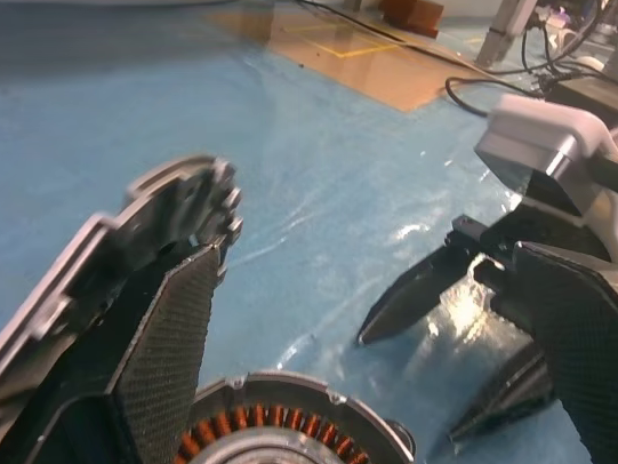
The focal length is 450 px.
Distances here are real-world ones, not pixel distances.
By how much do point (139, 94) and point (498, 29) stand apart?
651 mm

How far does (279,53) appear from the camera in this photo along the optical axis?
59.1cm

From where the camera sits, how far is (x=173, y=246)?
10.6 centimetres

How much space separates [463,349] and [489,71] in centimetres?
68.4

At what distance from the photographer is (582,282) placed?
76 millimetres

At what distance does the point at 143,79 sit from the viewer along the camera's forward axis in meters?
0.426

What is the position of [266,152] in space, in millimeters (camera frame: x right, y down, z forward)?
(-33, -63, 356)

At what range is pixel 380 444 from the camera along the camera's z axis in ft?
0.475

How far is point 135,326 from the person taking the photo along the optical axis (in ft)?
0.216

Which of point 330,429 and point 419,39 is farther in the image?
point 419,39

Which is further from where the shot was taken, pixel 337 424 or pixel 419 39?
pixel 419 39

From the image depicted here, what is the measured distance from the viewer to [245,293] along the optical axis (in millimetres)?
228

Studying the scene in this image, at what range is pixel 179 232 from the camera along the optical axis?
0.106 meters

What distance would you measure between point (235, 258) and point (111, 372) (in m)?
0.188

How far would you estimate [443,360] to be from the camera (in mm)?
215

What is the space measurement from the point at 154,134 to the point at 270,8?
0.588 metres

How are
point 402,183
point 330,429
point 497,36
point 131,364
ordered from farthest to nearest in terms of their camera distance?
point 497,36 > point 402,183 > point 330,429 > point 131,364

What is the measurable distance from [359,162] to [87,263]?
1.018 feet

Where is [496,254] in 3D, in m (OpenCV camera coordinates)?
(0.090, 0.011, 0.213)

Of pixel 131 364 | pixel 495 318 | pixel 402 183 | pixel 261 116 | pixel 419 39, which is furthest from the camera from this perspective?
pixel 419 39

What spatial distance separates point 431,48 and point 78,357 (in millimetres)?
885

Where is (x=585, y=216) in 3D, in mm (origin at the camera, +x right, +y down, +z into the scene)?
(117, -6, 185)

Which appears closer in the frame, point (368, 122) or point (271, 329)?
point (271, 329)
